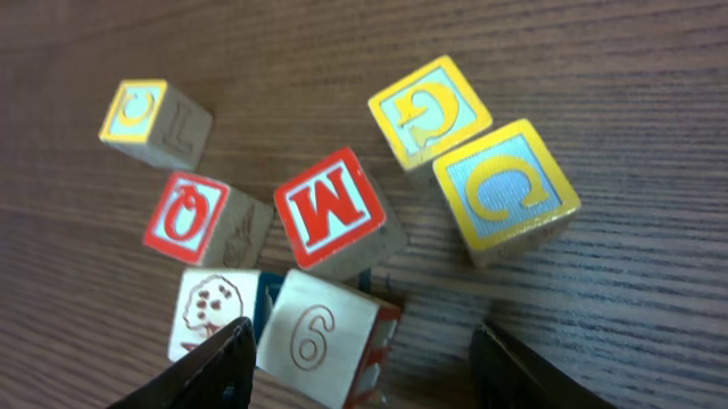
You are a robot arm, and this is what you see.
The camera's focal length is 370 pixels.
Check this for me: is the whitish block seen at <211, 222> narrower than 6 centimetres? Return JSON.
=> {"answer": true}
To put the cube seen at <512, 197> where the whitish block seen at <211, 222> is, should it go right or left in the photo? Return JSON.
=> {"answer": "left"}
